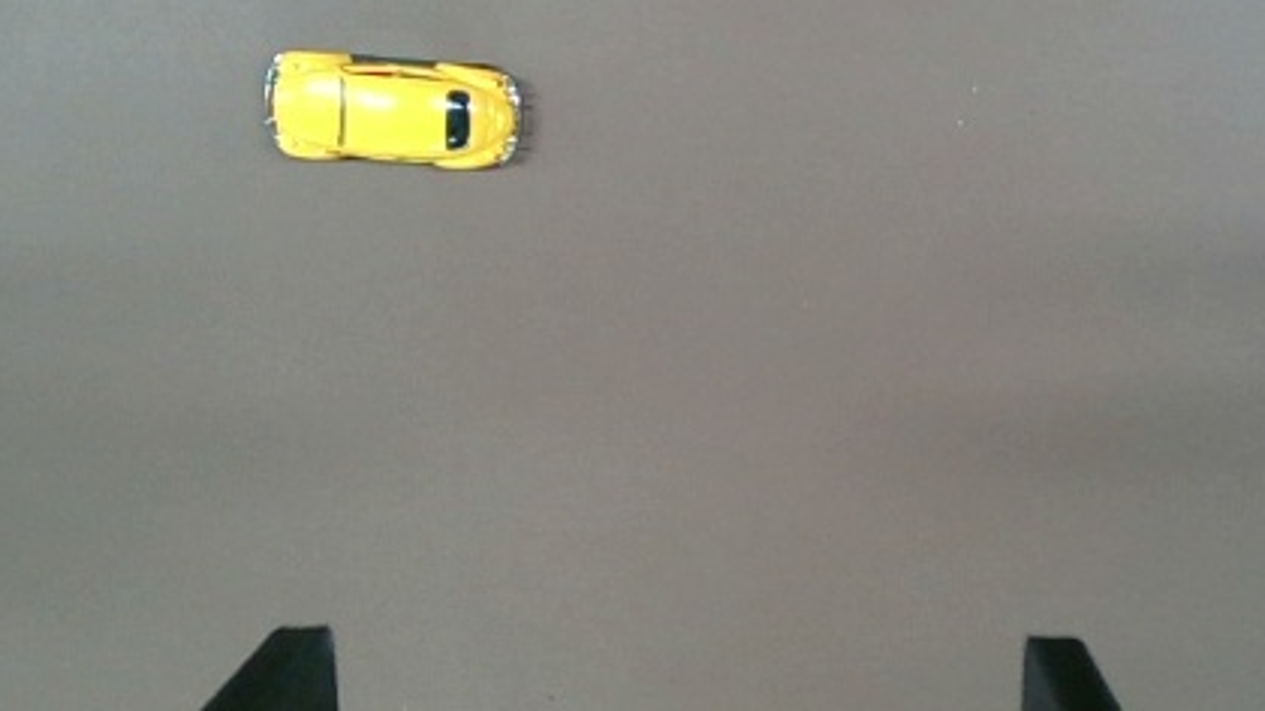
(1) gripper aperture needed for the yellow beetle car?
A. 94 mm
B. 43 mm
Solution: B
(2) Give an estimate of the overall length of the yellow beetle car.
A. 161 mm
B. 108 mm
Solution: B
